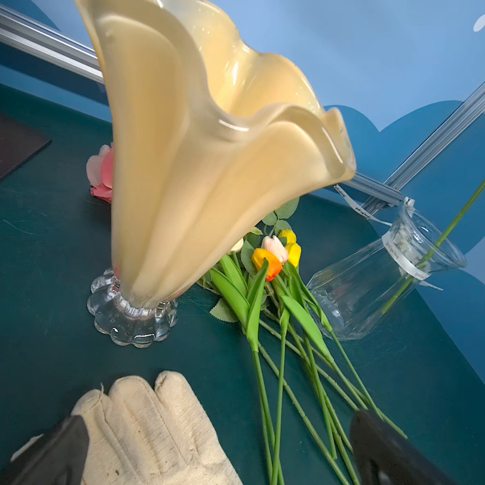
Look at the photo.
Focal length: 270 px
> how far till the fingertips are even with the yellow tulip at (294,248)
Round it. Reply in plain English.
In the pointing direction, the distance still to close between the jaws and the yellow tulip at (294,248) is 30 centimetres.
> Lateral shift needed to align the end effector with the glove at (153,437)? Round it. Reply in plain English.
The lateral offset of the glove at (153,437) from the gripper fingertips is 5 centimetres to the left.
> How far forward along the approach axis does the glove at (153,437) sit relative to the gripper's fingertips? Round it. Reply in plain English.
Moving straight along its axis, the tool tip reaches the level of the glove at (153,437) after 7 centimetres.
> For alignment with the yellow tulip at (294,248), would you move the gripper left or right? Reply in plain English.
With the gripper as reference, the yellow tulip at (294,248) sits to the right.
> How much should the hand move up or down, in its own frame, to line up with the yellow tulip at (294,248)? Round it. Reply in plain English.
In gripper coordinates, the vertical correction needed to align with the yellow tulip at (294,248) is 8 centimetres down.
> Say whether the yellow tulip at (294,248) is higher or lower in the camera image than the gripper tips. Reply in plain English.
The yellow tulip at (294,248) is higher in the camera image.
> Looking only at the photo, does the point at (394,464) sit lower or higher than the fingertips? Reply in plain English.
The point at (394,464) is lower in the photo.
